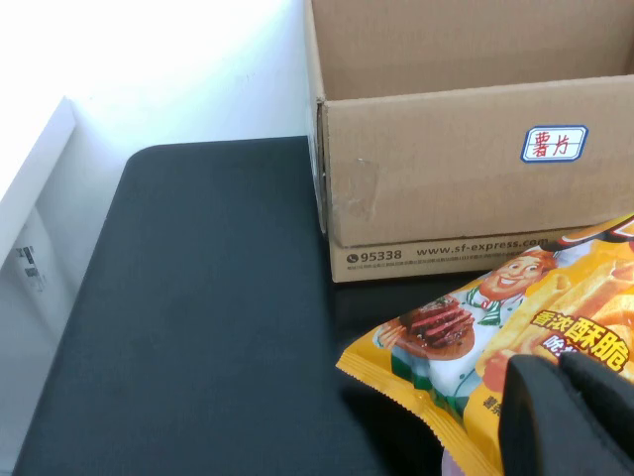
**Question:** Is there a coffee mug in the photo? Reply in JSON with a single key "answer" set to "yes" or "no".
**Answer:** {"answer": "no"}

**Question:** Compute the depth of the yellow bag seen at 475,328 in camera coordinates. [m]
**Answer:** About 0.309 metres

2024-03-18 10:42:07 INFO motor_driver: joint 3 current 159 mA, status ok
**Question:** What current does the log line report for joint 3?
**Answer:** 159 mA

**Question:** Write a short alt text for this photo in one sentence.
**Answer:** A bright snack bag near a gripper, in front of an open cardboard box on a dark surface.

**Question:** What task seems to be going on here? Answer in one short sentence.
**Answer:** A gripper seems to be moving a snack bag to or from a cardboard box.

